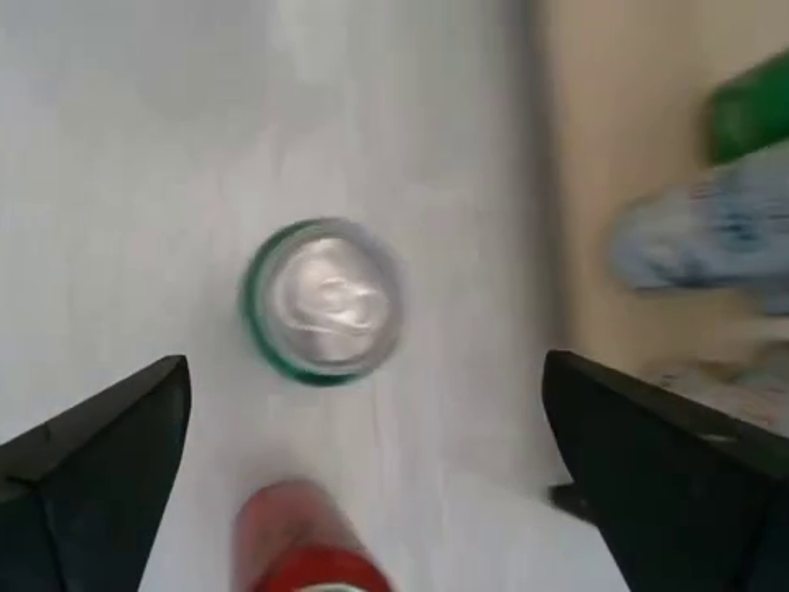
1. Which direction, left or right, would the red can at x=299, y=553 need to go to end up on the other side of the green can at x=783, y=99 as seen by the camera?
Right
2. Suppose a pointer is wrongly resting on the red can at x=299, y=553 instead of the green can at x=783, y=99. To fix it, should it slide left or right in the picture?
Right
